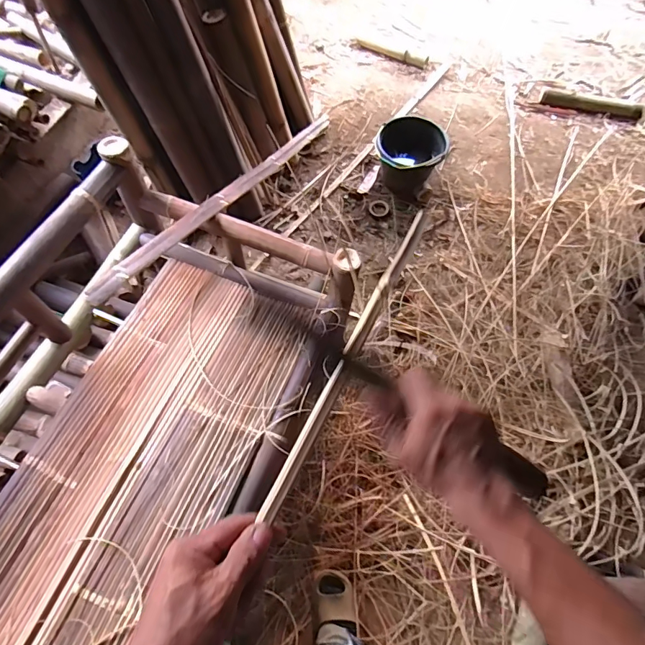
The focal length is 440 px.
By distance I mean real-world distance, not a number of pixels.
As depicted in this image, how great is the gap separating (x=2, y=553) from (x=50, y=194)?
51.08 inches

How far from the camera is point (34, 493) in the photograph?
953 mm

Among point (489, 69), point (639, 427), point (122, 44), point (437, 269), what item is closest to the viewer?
point (122, 44)

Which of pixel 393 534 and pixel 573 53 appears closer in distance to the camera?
pixel 393 534

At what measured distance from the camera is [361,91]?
2.07 metres

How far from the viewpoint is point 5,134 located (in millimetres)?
1238

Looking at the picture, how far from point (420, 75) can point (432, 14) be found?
522mm

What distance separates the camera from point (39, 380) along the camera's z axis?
3.591 feet

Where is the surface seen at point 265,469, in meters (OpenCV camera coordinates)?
(-0.133, 0.341, 1.009)

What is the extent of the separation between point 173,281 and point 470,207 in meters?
1.19

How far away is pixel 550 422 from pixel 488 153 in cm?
117.0

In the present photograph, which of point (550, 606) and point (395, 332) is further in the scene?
point (395, 332)

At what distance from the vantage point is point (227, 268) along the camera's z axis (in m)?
1.25

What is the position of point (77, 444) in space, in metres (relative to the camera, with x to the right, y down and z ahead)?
(-0.568, 0.283, 1.008)

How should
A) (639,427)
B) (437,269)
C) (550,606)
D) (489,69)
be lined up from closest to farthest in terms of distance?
1. (550,606)
2. (639,427)
3. (437,269)
4. (489,69)

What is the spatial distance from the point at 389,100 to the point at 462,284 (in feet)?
3.36

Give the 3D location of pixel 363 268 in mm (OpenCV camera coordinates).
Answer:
(155, -203, 1628)

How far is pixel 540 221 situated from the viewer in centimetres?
167.3

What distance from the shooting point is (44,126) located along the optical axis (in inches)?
63.82

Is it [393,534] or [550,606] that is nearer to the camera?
[550,606]

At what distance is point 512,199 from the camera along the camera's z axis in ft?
5.66

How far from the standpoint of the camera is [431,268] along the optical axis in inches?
64.58

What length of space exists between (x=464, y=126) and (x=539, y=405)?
128.3 cm
